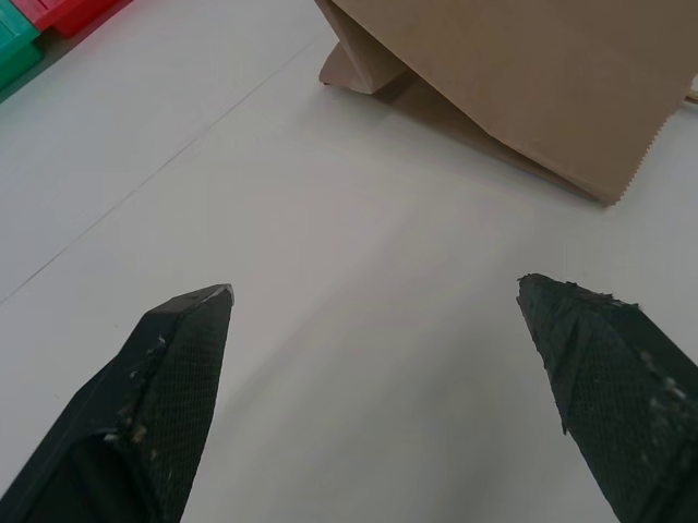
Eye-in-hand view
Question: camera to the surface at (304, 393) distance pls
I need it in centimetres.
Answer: ~16.1cm

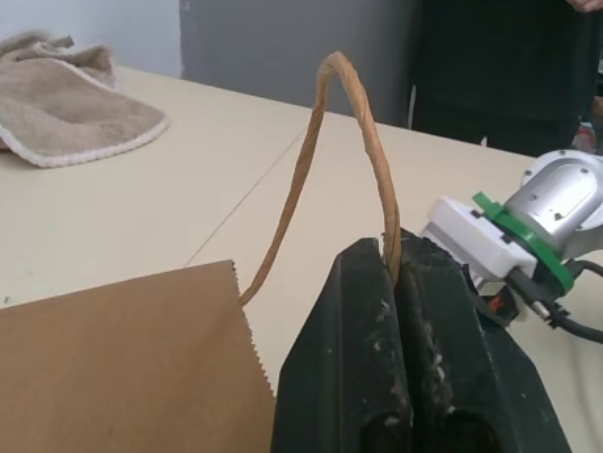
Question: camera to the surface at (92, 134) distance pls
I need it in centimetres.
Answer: ~56.7cm

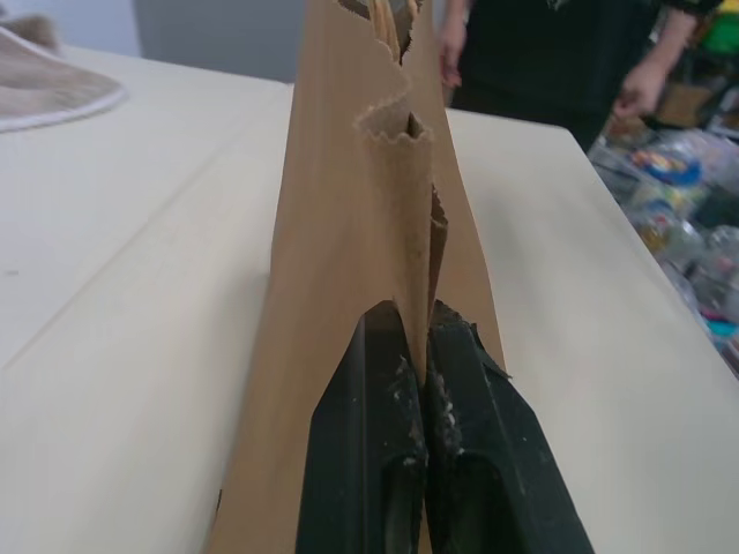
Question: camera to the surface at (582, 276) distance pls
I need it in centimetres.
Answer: ~33.8cm

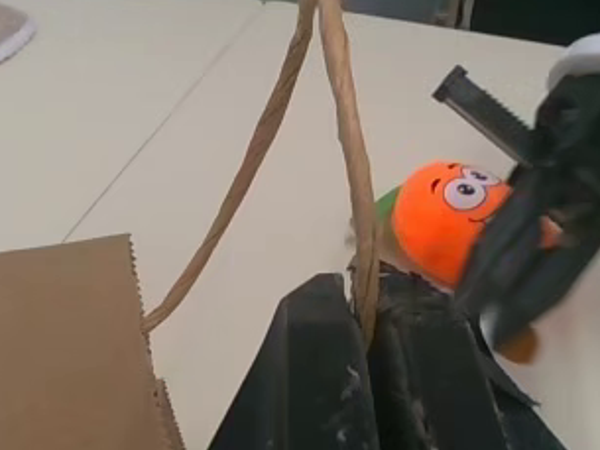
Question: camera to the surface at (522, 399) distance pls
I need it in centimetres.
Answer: ~7.0cm

